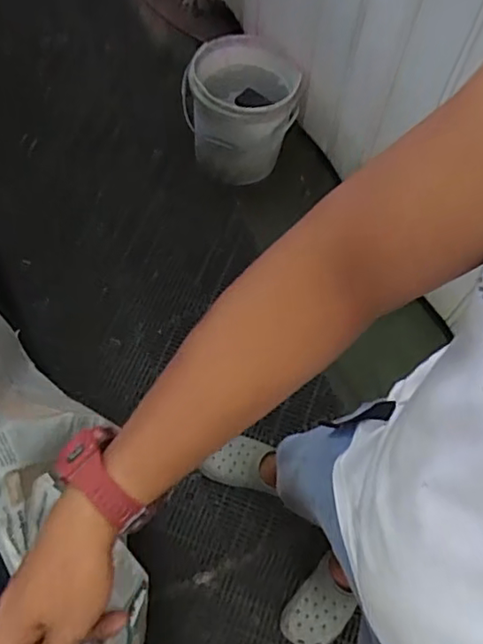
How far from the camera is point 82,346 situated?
5.324ft

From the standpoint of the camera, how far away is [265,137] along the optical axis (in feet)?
5.29

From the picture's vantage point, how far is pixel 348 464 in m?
0.64

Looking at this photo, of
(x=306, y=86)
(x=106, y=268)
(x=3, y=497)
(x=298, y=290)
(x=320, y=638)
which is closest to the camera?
(x=298, y=290)

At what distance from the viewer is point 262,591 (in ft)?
4.49

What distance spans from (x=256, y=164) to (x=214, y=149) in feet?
0.46

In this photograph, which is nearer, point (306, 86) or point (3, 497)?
point (3, 497)

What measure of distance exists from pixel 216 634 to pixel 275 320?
3.829ft

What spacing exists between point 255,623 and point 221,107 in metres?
1.26

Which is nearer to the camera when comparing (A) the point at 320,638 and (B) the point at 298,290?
(B) the point at 298,290

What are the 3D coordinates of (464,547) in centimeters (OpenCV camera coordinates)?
(11.8, 11.9, 31.9)

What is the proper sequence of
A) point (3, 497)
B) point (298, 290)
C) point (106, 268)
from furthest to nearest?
point (106, 268) → point (3, 497) → point (298, 290)

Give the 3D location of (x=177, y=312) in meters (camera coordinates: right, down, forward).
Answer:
(-0.163, -0.024, 1.499)

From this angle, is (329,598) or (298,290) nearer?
(298,290)

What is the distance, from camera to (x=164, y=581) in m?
1.35

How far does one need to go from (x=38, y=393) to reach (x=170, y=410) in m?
0.74

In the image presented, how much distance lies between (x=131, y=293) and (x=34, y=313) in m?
0.32

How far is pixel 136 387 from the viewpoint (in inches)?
60.20

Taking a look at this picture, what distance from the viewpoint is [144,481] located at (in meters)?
0.41

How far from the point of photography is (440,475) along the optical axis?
0.34 m

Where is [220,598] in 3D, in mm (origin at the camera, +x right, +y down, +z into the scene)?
(-48, 631, 1356)

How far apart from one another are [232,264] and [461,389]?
1270mm

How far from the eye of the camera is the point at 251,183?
5.899 ft
